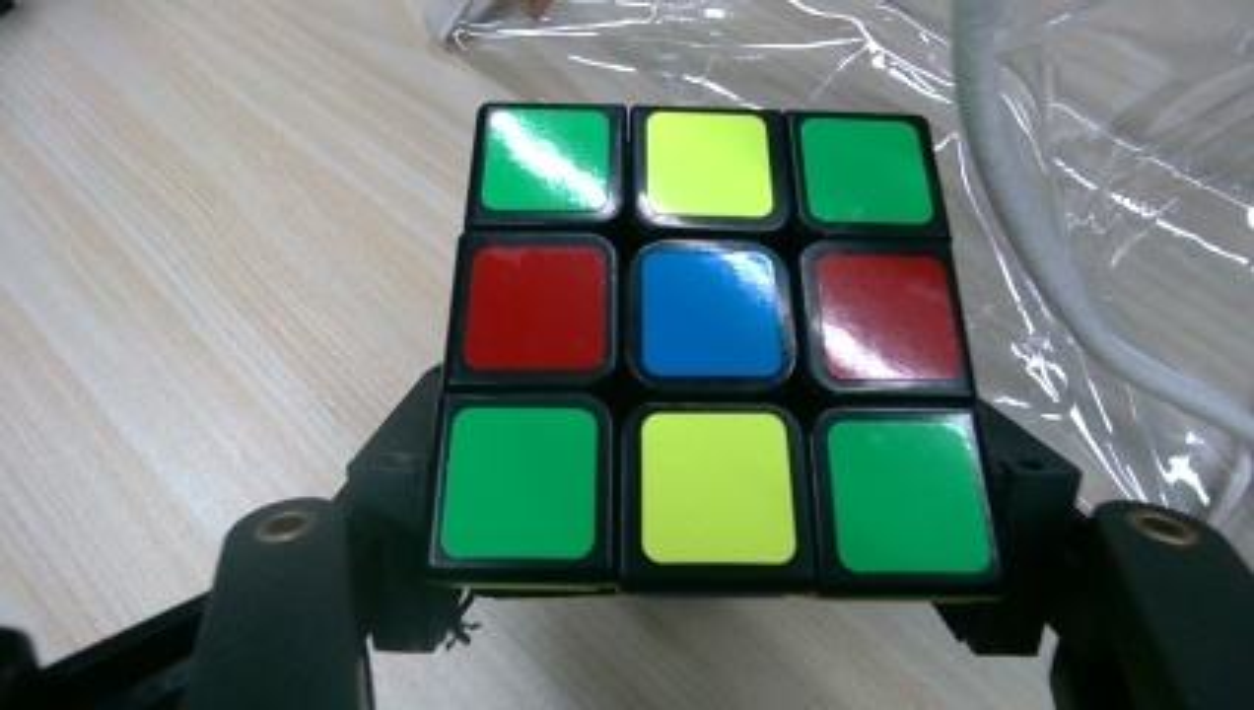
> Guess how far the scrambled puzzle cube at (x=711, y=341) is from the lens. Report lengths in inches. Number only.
2.5
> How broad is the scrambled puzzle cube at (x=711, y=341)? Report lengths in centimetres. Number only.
5.2
